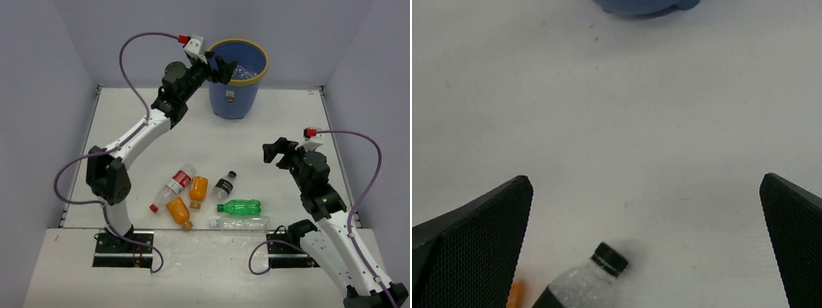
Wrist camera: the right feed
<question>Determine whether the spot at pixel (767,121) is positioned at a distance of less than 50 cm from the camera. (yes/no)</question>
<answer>Yes</answer>
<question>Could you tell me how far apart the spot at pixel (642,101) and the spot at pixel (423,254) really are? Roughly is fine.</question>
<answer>38 cm</answer>
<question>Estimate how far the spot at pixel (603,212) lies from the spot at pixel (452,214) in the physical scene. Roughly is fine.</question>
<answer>32 cm</answer>
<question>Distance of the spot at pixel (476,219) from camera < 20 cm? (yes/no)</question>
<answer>Yes</answer>
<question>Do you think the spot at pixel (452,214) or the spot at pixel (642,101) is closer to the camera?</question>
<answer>The spot at pixel (452,214)</answer>
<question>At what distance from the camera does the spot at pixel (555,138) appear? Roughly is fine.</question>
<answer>48 cm</answer>
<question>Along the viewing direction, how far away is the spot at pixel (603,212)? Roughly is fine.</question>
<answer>42 cm</answer>
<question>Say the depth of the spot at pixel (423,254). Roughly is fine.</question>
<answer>8 cm</answer>
